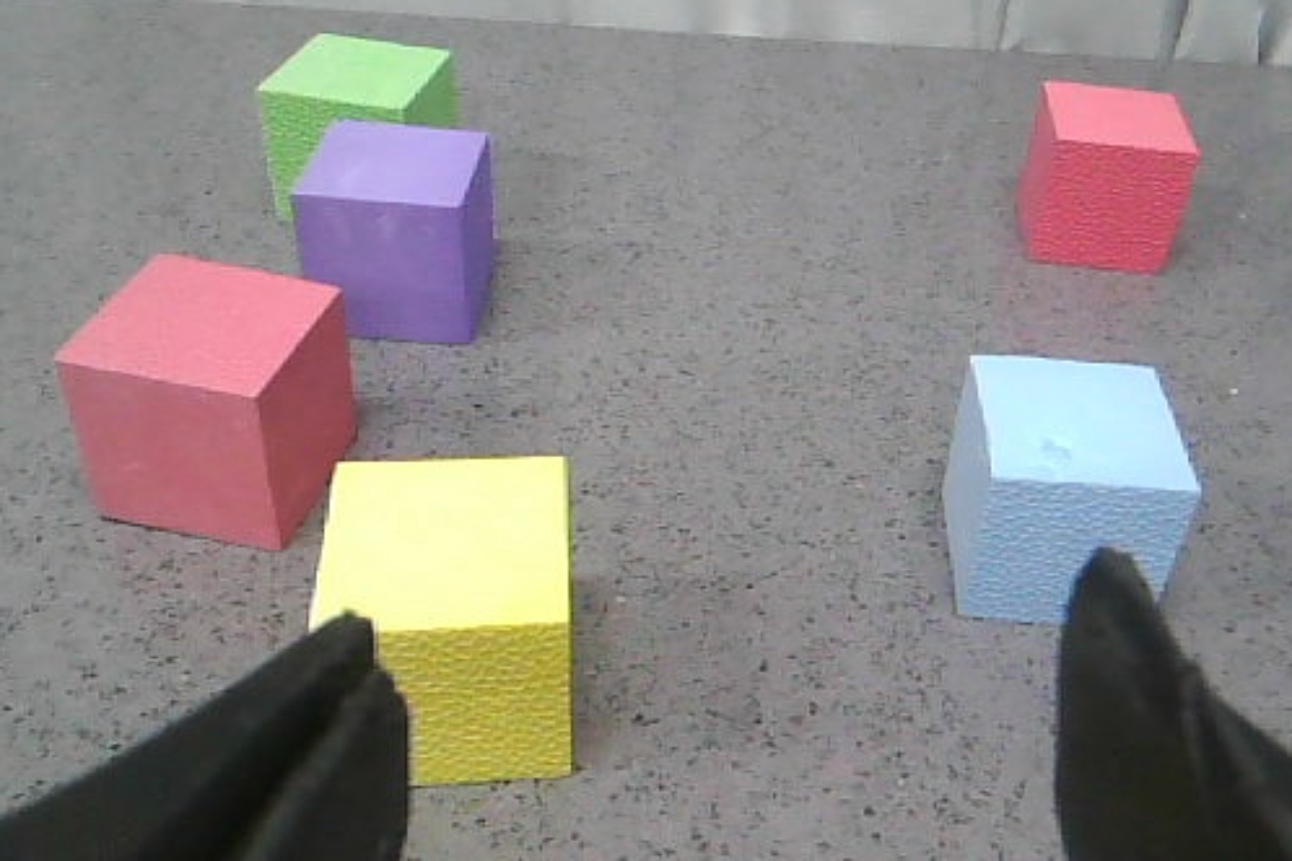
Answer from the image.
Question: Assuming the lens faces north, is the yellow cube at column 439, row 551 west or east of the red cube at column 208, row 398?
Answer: east

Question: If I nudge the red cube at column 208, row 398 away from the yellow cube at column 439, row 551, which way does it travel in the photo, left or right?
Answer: left

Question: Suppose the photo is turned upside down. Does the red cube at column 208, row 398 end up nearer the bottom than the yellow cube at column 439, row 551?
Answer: yes

